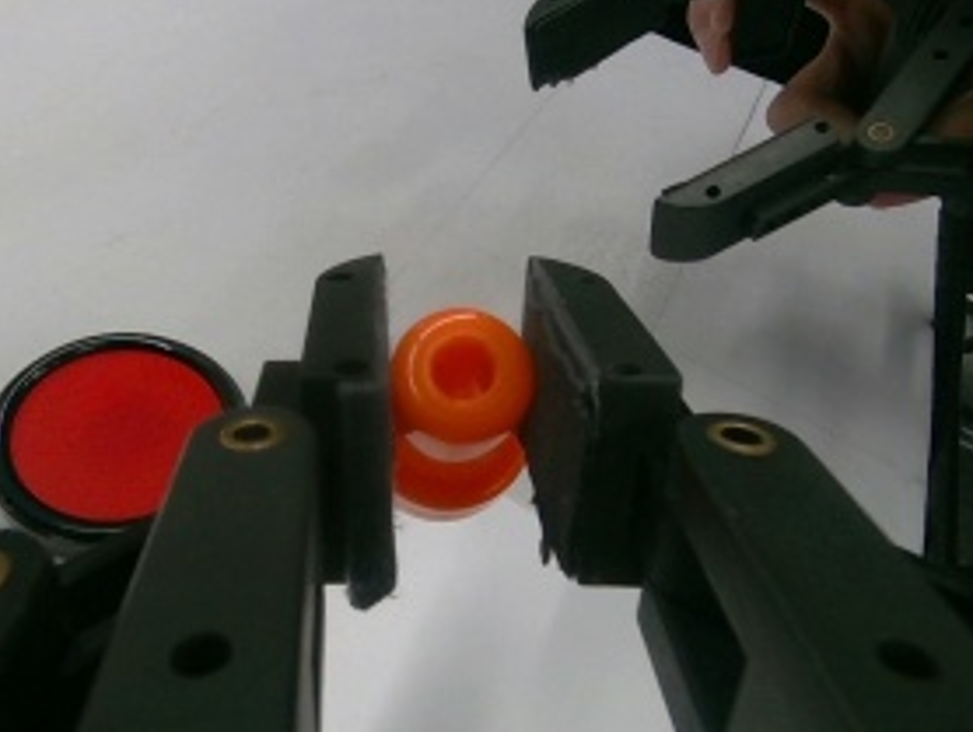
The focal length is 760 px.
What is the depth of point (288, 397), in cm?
9.0
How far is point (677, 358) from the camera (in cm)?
28.0
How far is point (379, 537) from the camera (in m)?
0.09
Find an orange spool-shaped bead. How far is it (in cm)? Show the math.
Location: (460, 358)
Opposite edges: (463, 309), (463, 513)
Span in the image = 513 − 309 = 204 px
Actual span ≈ 3.0 cm
Depth = focal length × actual span ÷ span in the image = 760 × 3.0 ÷ 204 = 11.2 cm
